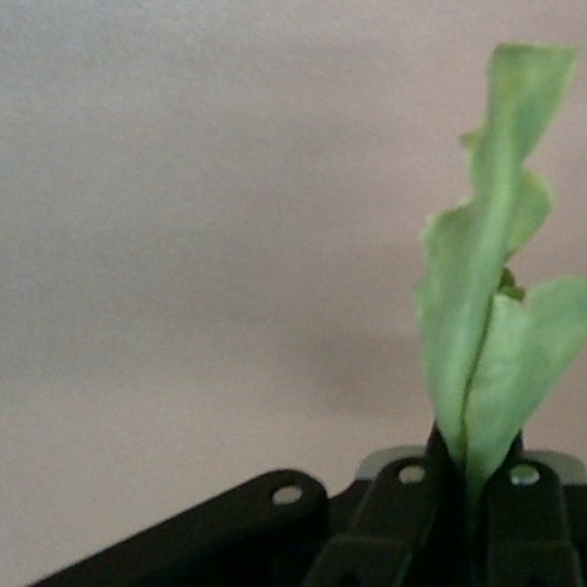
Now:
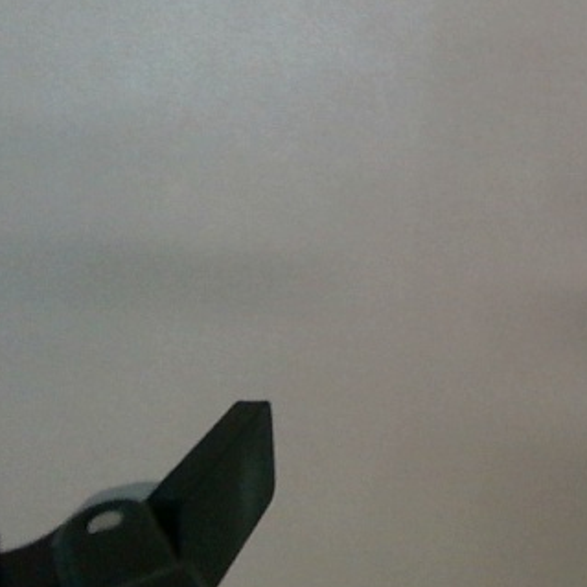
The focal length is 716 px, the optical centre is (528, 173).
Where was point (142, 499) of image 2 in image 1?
on the gripper
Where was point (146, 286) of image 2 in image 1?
out of view
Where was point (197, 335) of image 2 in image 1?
out of view
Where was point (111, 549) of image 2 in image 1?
on the gripper
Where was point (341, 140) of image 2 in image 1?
out of view
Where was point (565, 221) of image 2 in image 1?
[205, 239]
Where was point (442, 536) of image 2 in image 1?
out of view
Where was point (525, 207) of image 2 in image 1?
[133, 219]
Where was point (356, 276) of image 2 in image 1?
out of view
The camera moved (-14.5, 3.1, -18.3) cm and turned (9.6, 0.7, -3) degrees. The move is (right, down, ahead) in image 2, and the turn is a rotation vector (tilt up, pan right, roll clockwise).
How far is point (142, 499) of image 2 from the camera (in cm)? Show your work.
In image 1: it moves with the camera, so can't triangulate
Depth by eye ≈ 11.5 cm
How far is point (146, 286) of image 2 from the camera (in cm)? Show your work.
In image 1: out of view, so can't triangulate
Depth by eye ≈ 43.3 cm
